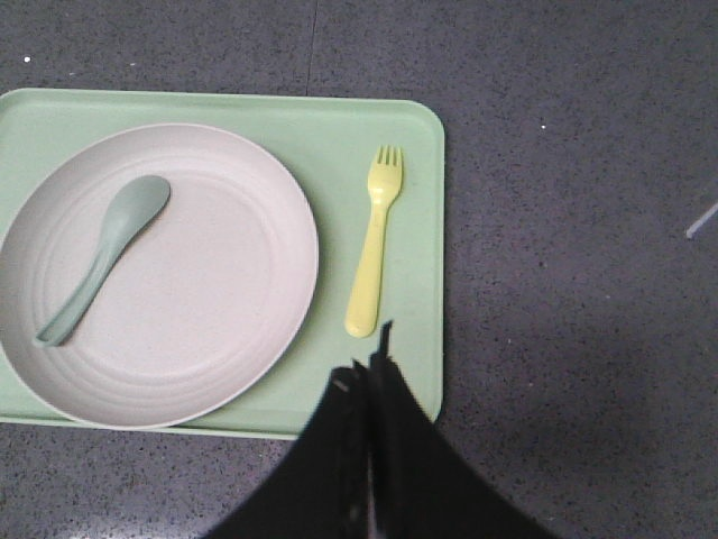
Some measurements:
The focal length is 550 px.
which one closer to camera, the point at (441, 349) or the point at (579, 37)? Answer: point at (441, 349)
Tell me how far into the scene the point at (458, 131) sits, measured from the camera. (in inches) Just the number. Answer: 17.9
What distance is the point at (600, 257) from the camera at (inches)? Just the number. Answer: 16.2
